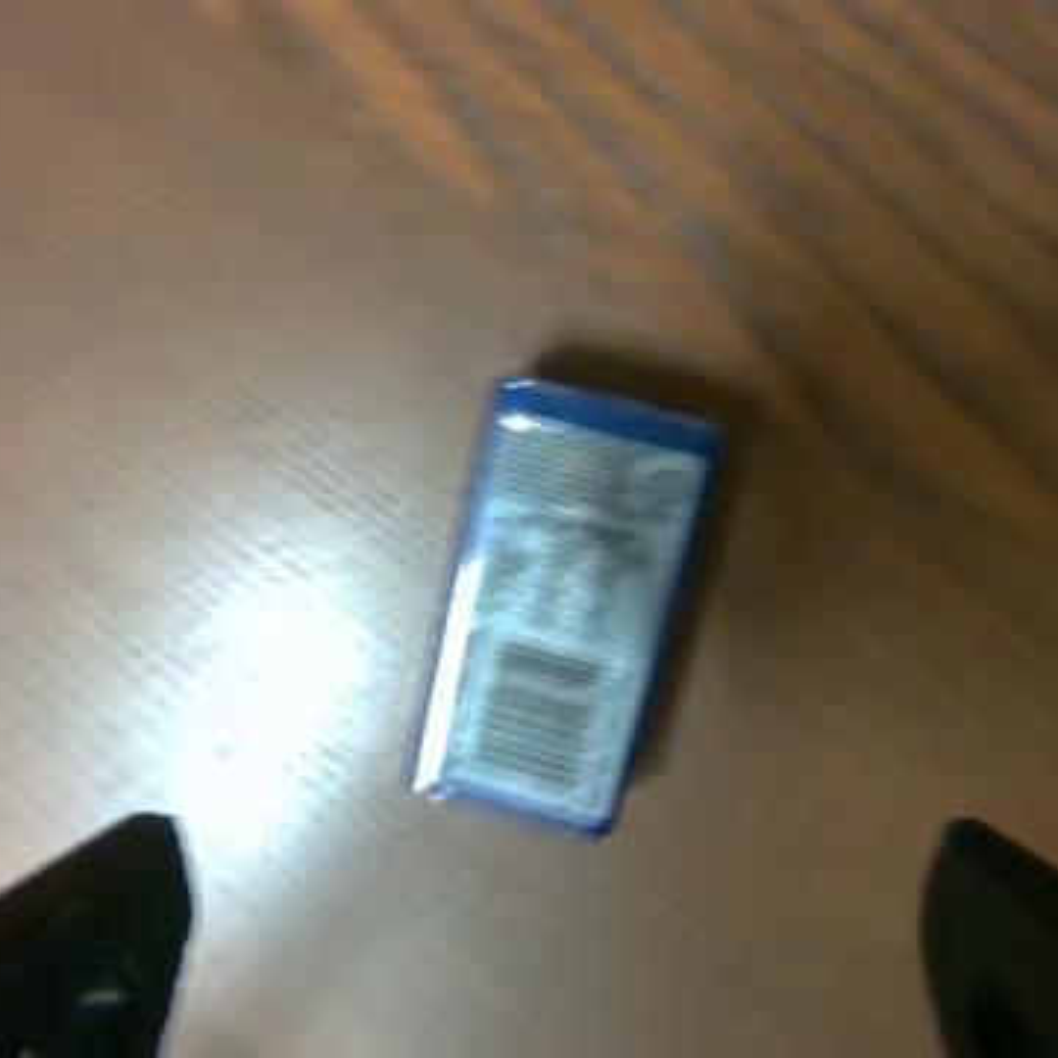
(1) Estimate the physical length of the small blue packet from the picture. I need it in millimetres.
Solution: 75
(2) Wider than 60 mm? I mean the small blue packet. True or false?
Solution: false
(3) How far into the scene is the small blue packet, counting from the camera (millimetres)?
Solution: 161
